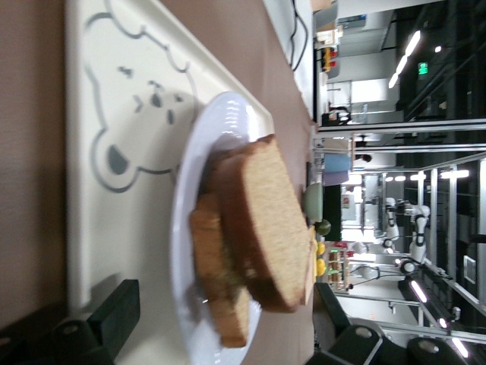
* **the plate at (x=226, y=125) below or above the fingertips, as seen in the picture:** Above.
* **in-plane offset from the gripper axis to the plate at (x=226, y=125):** Left: 4 mm, up: 103 mm.
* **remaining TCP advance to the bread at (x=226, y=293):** 23 mm.
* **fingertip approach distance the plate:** 72 mm.
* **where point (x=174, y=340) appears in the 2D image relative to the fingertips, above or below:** Below.
